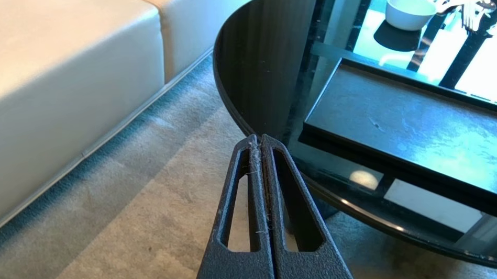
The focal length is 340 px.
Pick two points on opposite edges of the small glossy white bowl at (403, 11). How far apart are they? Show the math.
Physical span: about 10.6 cm
Opposite edges: (386, 9), (432, 16)
Span in the image = sqrt((432 - 386)^2 + (16 - 9)^2) = 47 px
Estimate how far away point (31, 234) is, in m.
0.898
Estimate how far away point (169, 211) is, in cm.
97.2
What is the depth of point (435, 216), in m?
0.458
